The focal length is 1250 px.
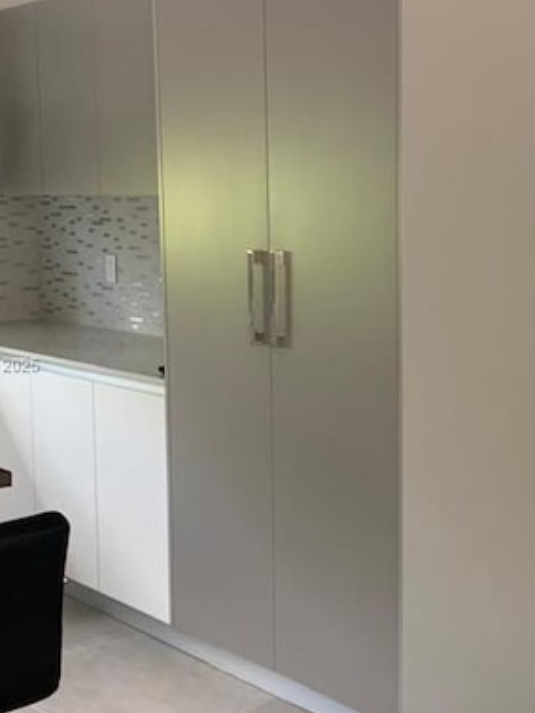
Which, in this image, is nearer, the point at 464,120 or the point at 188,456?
the point at 464,120

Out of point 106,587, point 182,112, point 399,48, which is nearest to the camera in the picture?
point 399,48

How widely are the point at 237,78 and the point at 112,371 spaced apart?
110 centimetres

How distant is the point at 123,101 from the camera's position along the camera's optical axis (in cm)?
431

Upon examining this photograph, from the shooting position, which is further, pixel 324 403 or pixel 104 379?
pixel 104 379

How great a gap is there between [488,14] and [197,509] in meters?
1.62

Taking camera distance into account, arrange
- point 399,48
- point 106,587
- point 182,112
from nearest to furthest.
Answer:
point 399,48 < point 182,112 < point 106,587

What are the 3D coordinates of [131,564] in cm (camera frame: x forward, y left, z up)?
(405, 43, -66)

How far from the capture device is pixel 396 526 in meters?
2.98

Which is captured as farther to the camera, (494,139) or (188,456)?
(188,456)

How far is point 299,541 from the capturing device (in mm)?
3300

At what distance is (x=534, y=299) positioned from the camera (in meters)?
3.17

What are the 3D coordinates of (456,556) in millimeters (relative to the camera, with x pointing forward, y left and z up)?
(3083, -471, -500)

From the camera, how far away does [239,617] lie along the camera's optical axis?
3.56m

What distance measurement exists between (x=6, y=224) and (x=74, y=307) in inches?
18.6

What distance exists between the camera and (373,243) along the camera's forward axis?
2.95 metres

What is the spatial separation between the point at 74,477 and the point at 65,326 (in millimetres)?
1203

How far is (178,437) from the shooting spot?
3.71m

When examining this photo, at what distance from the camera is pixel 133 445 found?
3.96 meters

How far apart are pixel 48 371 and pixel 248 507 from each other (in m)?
1.19

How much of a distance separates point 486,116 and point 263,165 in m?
0.61

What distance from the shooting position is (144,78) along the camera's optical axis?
420 centimetres

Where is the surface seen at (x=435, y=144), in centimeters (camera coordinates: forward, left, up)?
(291, -39, 50)
